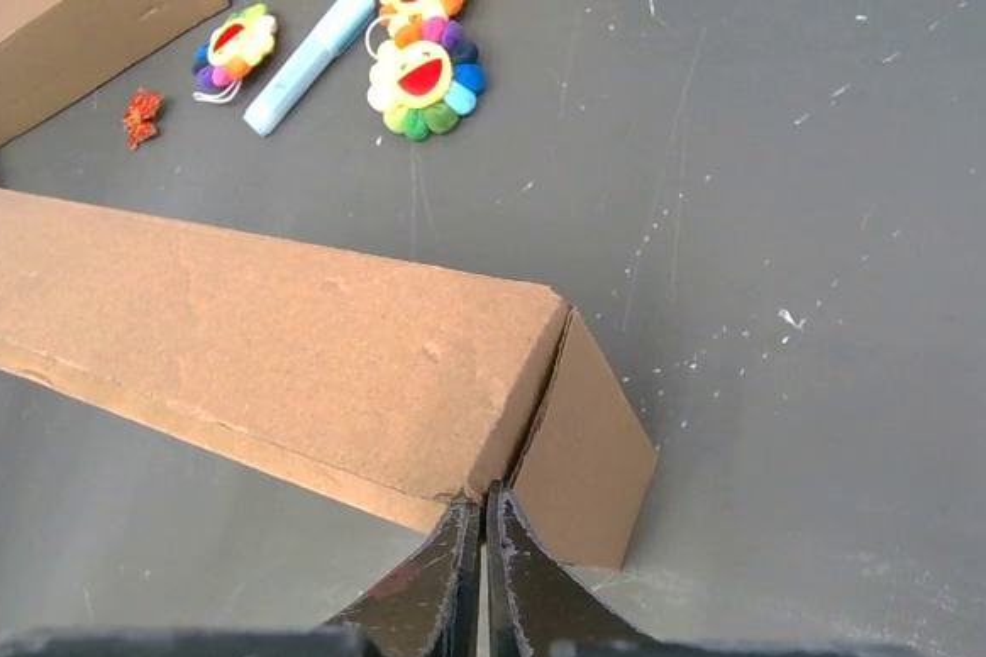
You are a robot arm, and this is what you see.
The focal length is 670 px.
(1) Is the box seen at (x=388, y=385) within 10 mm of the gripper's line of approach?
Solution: no
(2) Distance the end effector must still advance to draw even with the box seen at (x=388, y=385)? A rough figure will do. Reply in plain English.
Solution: Depth-wise, along the approach, the box seen at (x=388, y=385) lies in front of the fingers by 32 mm.
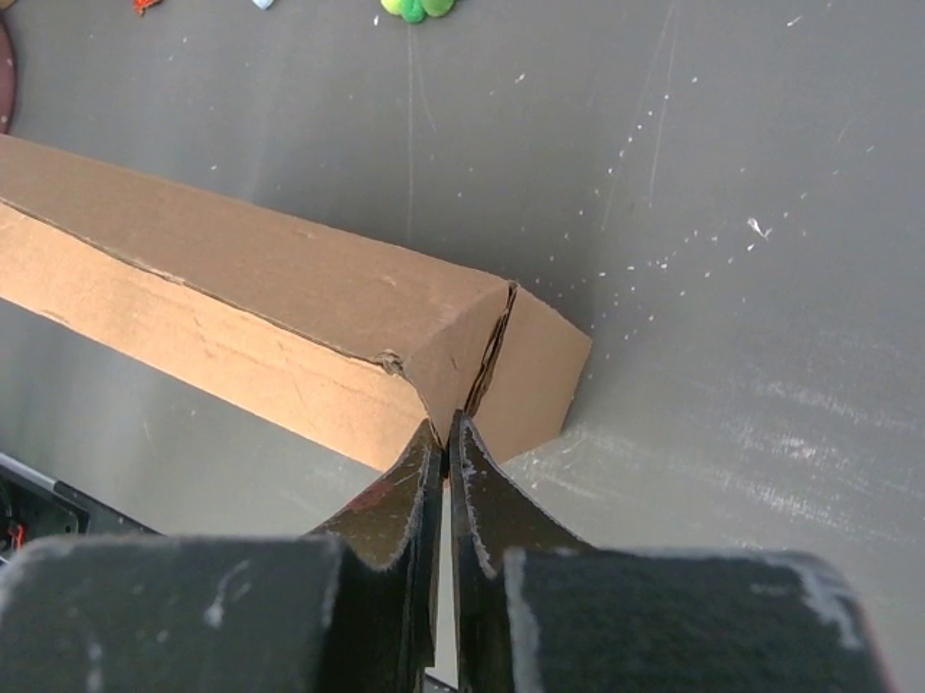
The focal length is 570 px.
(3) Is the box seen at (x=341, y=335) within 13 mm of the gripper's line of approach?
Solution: no
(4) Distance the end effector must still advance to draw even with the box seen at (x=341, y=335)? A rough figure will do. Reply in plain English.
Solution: Depth-wise, along the approach, the box seen at (x=341, y=335) lies in front of the fingers by 22 mm.
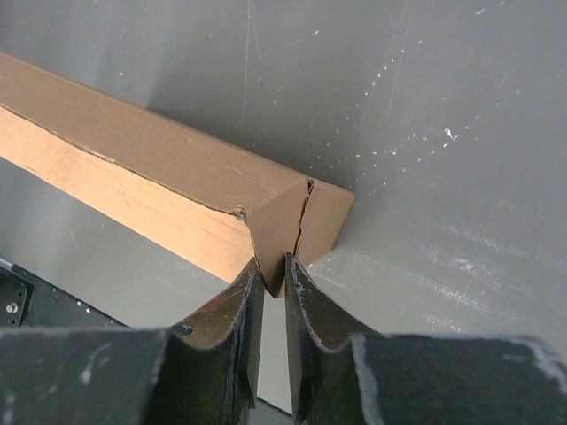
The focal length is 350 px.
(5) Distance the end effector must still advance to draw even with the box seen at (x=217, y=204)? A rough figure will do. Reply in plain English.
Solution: Depth-wise, along the approach, the box seen at (x=217, y=204) lies in front of the fingers by 8 mm.
